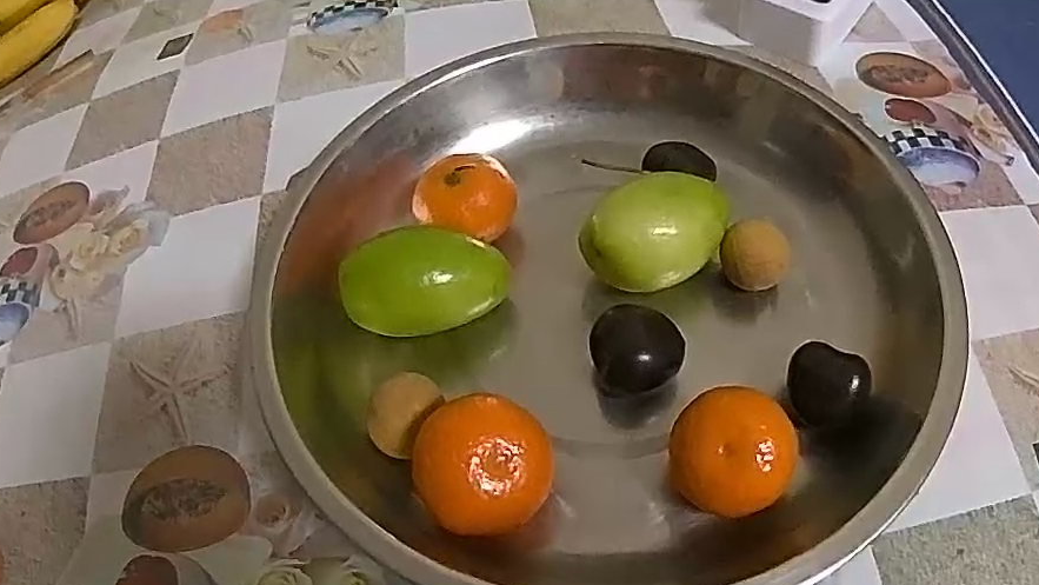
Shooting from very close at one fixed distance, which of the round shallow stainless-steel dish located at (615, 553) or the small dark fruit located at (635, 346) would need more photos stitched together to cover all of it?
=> the round shallow stainless-steel dish
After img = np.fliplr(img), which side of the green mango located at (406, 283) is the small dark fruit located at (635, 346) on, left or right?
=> left
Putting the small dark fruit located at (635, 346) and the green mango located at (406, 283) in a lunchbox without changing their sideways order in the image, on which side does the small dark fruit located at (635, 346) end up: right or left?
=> right
